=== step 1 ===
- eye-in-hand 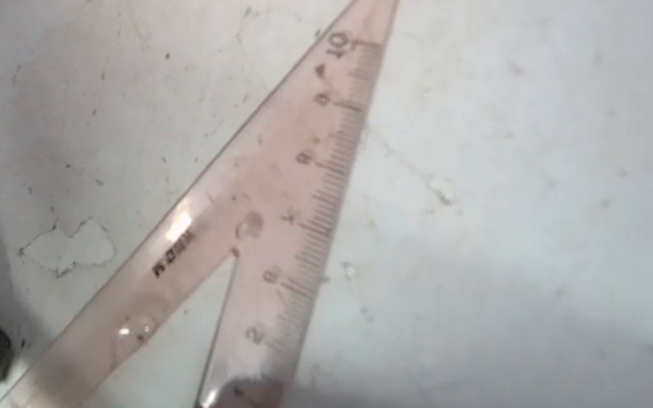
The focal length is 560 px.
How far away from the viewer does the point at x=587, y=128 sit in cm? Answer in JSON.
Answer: {"value_cm": 8.3}
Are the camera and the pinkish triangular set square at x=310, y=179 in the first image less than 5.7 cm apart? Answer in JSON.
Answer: {"value": false}
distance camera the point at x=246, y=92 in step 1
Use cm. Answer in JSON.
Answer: {"value_cm": 10.7}
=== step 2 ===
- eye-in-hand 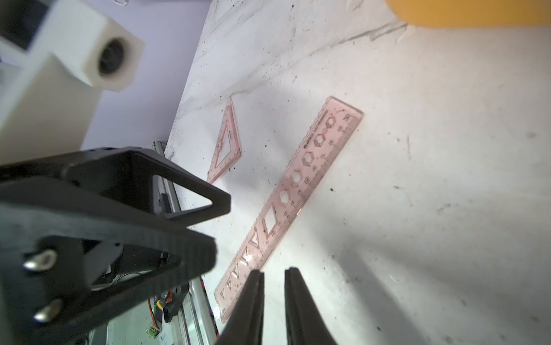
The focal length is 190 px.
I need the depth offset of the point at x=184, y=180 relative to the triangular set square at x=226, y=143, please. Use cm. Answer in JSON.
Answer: {"value_cm": -8.7}
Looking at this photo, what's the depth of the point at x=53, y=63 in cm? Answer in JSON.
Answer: {"value_cm": 9.1}
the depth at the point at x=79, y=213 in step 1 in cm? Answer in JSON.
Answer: {"value_cm": 12.8}
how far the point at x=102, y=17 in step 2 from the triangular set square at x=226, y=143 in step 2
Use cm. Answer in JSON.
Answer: {"value_cm": 15.2}
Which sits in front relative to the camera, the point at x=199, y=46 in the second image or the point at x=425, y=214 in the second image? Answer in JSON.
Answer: {"value": "point at x=425, y=214 in the second image"}
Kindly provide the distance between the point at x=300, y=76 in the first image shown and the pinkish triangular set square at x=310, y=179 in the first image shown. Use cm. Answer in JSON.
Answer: {"value_cm": 1.8}
